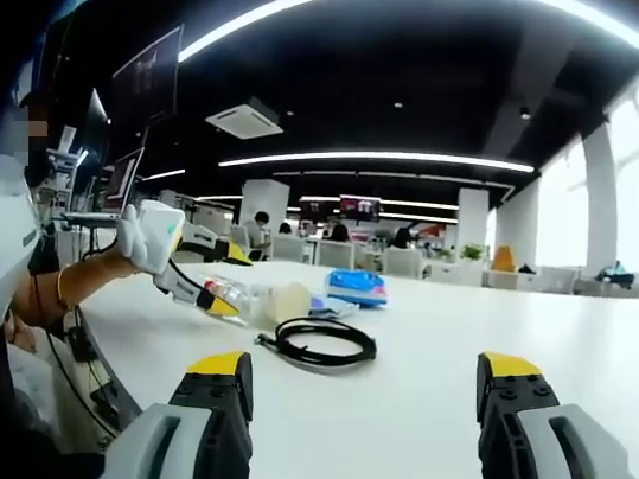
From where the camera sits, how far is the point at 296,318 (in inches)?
14.31

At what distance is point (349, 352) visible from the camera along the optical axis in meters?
0.291

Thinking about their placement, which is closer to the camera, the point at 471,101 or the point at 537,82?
the point at 537,82

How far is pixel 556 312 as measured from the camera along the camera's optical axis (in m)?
0.460

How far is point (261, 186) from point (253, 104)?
214.6 centimetres

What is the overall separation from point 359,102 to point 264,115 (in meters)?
1.309

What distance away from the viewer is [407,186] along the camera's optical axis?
4813mm

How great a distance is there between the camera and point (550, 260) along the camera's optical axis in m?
2.301

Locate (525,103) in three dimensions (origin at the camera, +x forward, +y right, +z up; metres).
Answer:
(1.911, 2.364, 1.688)

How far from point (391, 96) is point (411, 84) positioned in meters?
0.347

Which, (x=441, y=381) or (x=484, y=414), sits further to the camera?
(x=441, y=381)

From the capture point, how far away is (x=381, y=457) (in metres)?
0.113

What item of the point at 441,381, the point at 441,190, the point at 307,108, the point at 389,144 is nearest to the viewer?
the point at 441,381

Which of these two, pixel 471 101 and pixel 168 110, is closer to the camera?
pixel 168 110

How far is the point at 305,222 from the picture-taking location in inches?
170.19

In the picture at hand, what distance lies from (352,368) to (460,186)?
206.01 inches

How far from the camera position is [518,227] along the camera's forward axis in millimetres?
3468

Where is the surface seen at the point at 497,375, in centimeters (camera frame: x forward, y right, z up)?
(6.6, 6.4, -5.2)

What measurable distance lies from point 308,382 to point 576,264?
3196 mm

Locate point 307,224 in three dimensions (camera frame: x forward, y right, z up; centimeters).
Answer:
(429.7, -20.2, 25.2)

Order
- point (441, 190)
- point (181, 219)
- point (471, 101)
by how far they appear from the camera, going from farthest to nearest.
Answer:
1. point (441, 190)
2. point (471, 101)
3. point (181, 219)

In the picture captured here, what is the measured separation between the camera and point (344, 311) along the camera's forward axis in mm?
448

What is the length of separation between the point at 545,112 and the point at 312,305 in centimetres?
352.2
